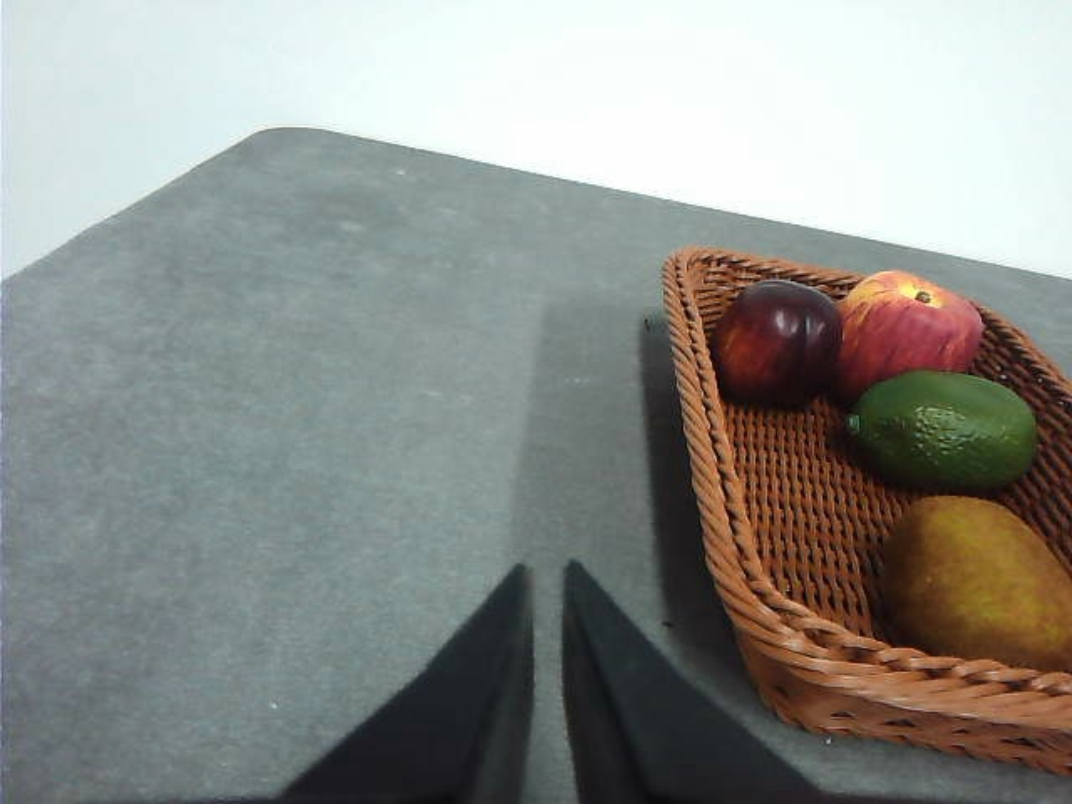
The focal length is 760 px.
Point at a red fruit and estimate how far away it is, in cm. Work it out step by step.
Pixel: (903, 327)
Edge pixels: (842, 342), (975, 308)
Size in the image = √((975 - 842)² + (342 - 308)²) = 137 px
Physical size ≈ 6.5 cm
Depth = focal length × physical size / size in the image = 760 × 6.5 / 137 = 36.1 cm
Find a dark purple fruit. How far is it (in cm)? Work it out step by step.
Pixel: (778, 340)
Edge pixels: (767, 406), (784, 280)
Size in the image = √((784 - 767)² + (406 - 280)²) = 127 px
Physical size ≈ 6.3 cm
Depth = focal length × physical size / size in the image = 760 × 6.3 / 127 = 37.7 cm
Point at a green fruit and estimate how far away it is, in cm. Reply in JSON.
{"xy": [942, 427], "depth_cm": 32.9}
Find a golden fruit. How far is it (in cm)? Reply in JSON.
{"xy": [980, 583], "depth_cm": 24.6}
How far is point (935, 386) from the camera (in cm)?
34.0
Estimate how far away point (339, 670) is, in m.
0.23
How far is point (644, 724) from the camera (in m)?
0.08
